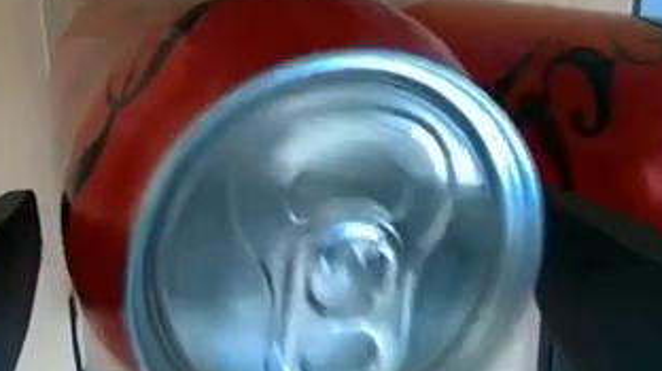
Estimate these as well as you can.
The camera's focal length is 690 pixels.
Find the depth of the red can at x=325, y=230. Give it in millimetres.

about 91 millimetres

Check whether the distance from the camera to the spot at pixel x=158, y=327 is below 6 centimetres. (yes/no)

no

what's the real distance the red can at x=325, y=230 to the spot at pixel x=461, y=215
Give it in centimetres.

about 2.0 centimetres

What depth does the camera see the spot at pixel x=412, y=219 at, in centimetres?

about 9.6 centimetres

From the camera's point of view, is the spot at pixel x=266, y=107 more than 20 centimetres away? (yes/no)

no

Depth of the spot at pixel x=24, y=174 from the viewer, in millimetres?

about 226 millimetres

